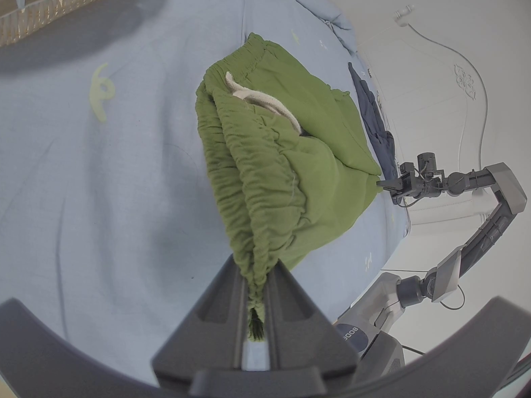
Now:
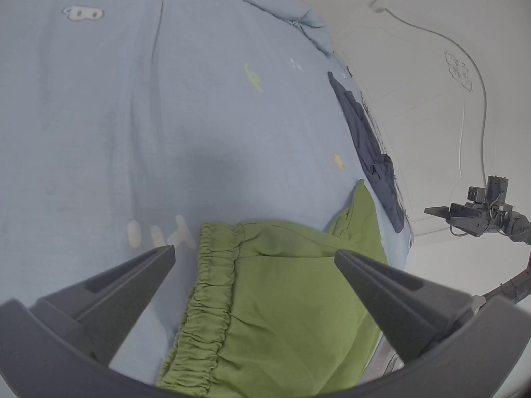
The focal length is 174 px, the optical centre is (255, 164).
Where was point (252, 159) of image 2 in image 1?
hidden
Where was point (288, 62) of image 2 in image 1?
[318, 42]
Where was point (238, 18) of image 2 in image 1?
[288, 7]
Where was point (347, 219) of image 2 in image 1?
[348, 129]
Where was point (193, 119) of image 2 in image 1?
[268, 37]
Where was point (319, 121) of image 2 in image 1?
[334, 80]
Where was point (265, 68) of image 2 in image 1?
[303, 37]
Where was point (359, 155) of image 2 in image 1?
[364, 119]
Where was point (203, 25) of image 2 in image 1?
[270, 4]
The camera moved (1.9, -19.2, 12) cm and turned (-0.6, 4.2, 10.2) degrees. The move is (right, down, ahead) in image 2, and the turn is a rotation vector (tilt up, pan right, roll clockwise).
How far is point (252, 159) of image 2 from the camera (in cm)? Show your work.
Same point in image 1: hidden, so can't triangulate
Depth by eye ≈ 18.0 cm
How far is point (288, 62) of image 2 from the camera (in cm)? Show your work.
Same point in image 1: (318, 42)
Lens distortion: too large to triangulate
Depth by eye ≈ 35.1 cm
